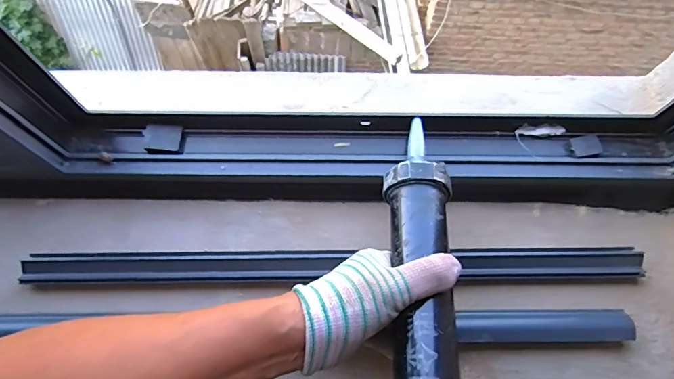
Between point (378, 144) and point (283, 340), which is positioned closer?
point (283, 340)

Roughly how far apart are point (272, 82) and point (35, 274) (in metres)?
0.345

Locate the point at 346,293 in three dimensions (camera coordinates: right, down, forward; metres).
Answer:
(0.007, 0.078, 0.321)

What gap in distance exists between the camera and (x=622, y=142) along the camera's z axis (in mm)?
481

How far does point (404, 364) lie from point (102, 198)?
391 mm

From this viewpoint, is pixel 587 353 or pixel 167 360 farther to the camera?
pixel 587 353

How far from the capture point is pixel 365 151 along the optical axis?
478 mm

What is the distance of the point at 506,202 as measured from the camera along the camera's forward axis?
502mm

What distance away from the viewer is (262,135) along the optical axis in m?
0.482

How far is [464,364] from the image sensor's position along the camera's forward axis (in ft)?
1.386

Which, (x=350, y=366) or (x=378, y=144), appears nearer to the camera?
(x=350, y=366)

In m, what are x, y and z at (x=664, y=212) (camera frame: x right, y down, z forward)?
(0.383, 0.026, 0.500)

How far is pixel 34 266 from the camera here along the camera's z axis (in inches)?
17.66

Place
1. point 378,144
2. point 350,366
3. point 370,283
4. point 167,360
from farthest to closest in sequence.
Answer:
point 378,144
point 350,366
point 370,283
point 167,360

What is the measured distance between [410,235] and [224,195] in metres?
0.238

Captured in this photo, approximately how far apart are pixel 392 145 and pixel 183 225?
0.253 meters

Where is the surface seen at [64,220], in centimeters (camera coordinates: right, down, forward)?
(-31.1, 3.5, 48.8)

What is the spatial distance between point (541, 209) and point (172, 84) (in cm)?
48.9

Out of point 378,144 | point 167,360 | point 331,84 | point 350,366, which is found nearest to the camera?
point 167,360

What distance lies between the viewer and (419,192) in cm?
39.1

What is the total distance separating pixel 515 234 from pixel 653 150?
0.589 ft

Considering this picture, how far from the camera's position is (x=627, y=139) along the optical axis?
0.481 meters

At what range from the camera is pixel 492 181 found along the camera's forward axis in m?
0.473
